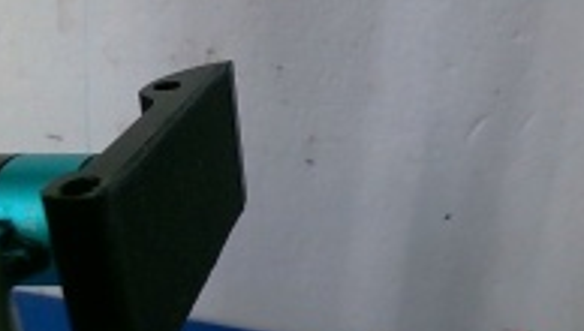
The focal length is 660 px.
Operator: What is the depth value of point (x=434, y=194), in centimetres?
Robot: I'd estimate 20.8 cm.
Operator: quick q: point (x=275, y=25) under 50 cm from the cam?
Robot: Yes.
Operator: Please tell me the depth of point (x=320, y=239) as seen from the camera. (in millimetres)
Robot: Its depth is about 224 mm.
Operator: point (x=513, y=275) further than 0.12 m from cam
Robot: Yes.
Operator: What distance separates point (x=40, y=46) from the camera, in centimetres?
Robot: 23.1 cm.
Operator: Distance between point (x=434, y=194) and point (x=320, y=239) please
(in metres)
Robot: approx 0.042 m
